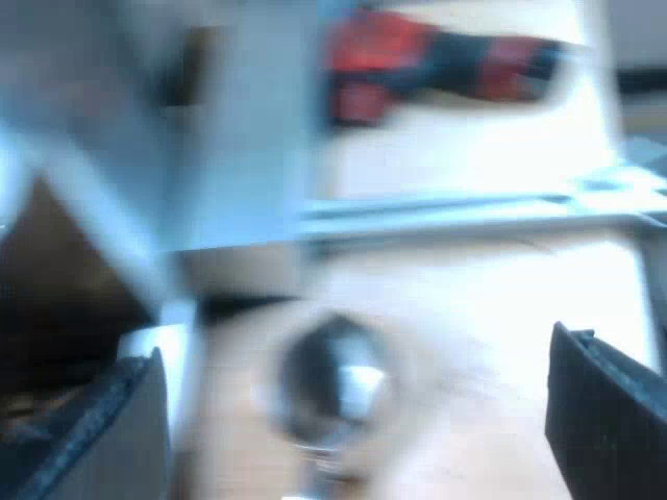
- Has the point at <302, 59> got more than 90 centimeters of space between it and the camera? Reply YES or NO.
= NO
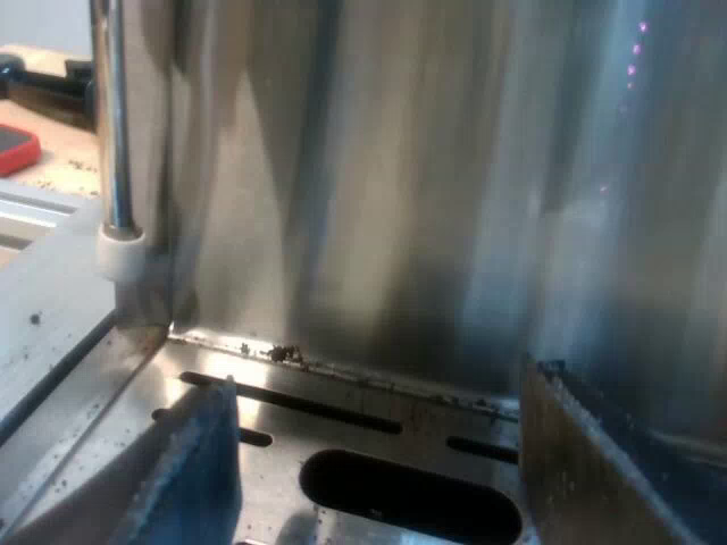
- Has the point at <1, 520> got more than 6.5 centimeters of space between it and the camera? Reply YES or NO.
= YES
